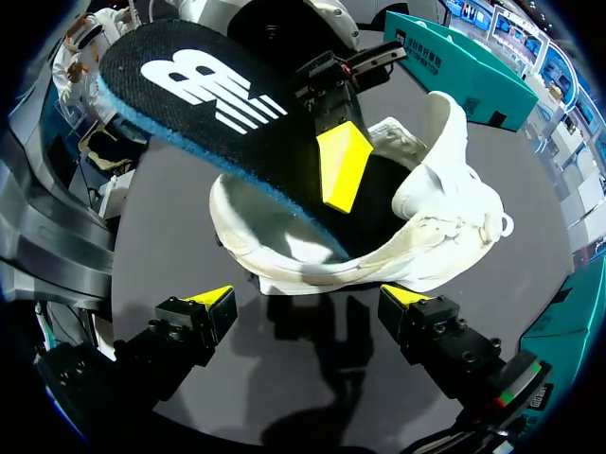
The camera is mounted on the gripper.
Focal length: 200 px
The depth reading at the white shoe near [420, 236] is 91mm.
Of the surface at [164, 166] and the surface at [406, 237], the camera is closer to the surface at [406, 237].
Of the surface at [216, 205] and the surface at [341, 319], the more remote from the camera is the surface at [341, 319].
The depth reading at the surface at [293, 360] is 158mm.
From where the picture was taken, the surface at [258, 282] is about 192mm away.
